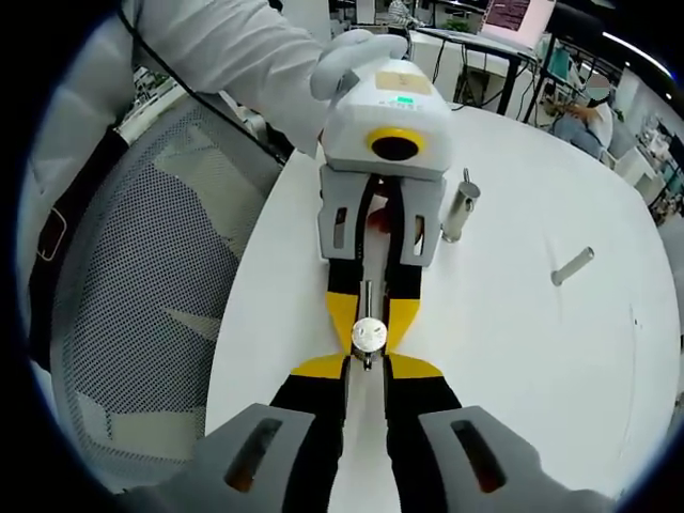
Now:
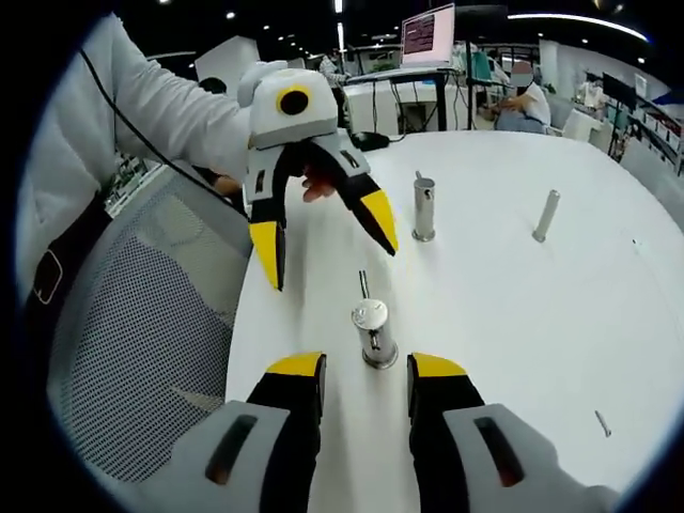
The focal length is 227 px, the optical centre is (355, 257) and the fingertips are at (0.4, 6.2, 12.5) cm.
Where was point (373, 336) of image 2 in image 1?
[368, 354]
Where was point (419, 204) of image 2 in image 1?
[456, 207]
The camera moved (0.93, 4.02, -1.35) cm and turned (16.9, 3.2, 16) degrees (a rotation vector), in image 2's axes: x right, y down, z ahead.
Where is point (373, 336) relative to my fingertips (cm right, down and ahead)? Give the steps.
Same point in image 1: (368, 354)
Lens distortion: small
With the camera's turn undone = (368, 354) rotated by (-16.9, -3.2, -16) degrees = (398, 438)
Parallax in y = 438 - 336 = 102 px
Pixels from centre = 438 - 257 = 181 px
Depth = (focal length × move down - pixels from centre × move ahead) / parallax = (227 × 4.02 - 181 × (-1.35)) / 102 = (912.54 - (-244.35)) / 102 = 1156.89 / 102 = 11.3 cm
Right of the camera = (x - centre x) × depth / focal length = (373 - 355) × 11.3 / 227 = 0.9 cm
Down from the camera = (y - centre y) × depth / focal length = (336 - 257) × 11.3 / 227 = 3.9 cm
From the fingertips = (right, down, depth) - fingertips = (0.9, 3.9, 11.3) - (0.4, 6.2, 12.5) = (0.5, -2.3, -1.2) cm
Between the fingers? no
